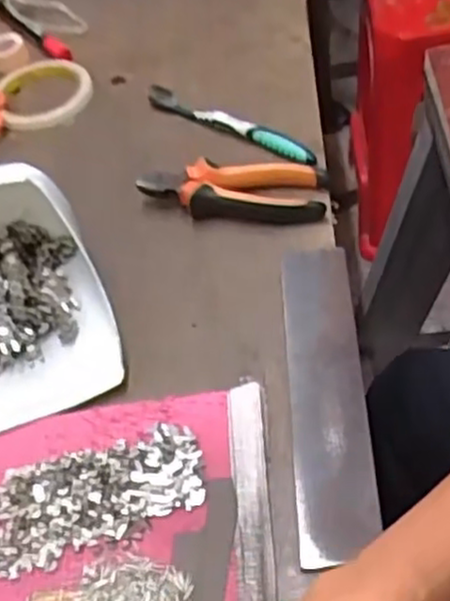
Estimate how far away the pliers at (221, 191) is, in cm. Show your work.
Edges: (136, 186), (325, 192)
Actual size across the line of sight ~ 15.3 cm
Size in pixels = sqrt((325 - 136)**2 + (192 - 186)**2) = 189 px
Focal length ~ 730 px
Distance = focal length * actual size / size in pixels = 730 * 15.3 / 189 = 59.1 cm
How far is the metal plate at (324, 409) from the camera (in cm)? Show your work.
Edges: (319, 248), (340, 565)
Actual size across the line of sight ~ 21.1 cm
Size in pixels = sqrt((340 - 319)**2 + (565 - 248)**2) = 318 px
Distance = focal length * actual size / size in pixels = 730 * 21.1 / 318 = 48.4 cm
